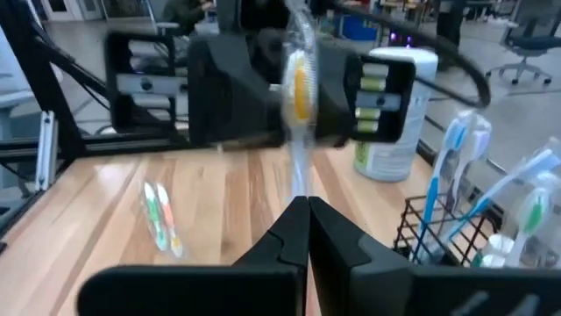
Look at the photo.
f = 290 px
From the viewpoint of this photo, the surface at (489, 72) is 144.6 inches away.
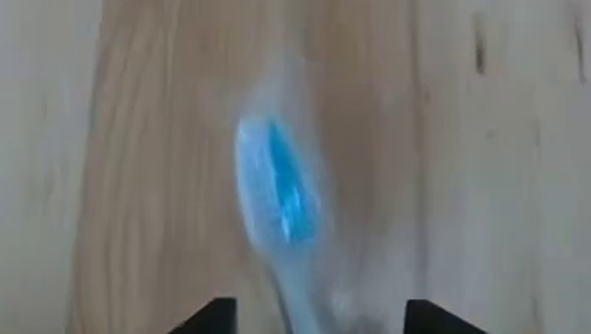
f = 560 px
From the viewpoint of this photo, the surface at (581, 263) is 5.2 inches away.
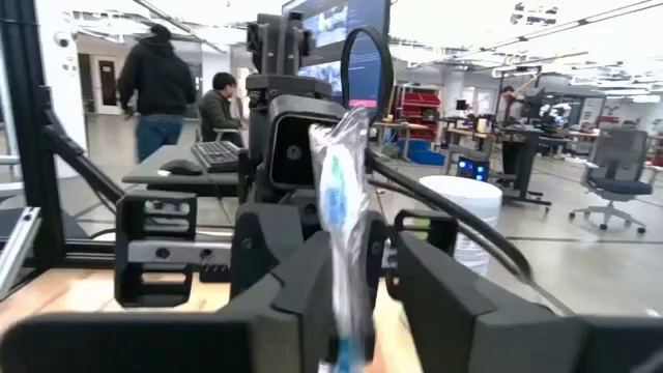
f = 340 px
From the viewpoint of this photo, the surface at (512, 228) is 133.5 inches away.
